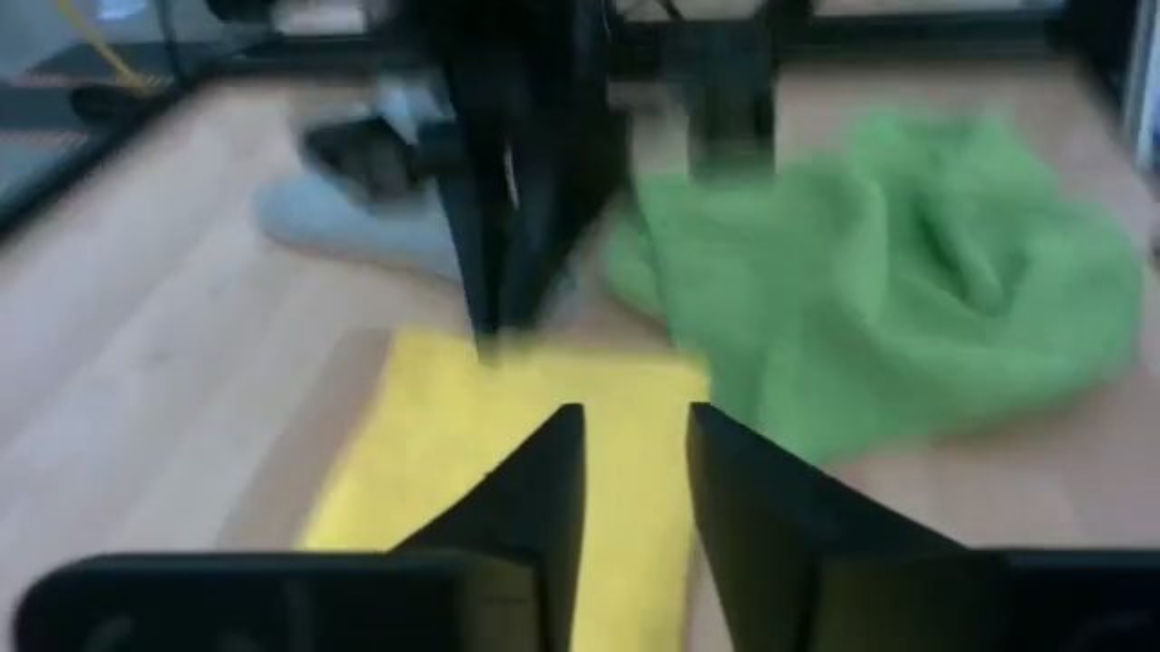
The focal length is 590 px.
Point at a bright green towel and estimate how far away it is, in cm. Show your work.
Location: (899, 296)
Edge pixels: (675, 339), (1112, 219)
Size in pixels = sqrt((1112 - 675)**2 + (339 - 219)**2) = 453 px
Real size ~ 20.5 cm
Distance from the camera = focal length * real size / size in pixels = 590 * 20.5 / 453 = 26.7 cm
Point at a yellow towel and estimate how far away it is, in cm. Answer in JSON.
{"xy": [457, 410], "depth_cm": 26.6}
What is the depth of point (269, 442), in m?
0.27
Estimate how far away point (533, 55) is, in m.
0.20
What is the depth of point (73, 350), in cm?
33.1
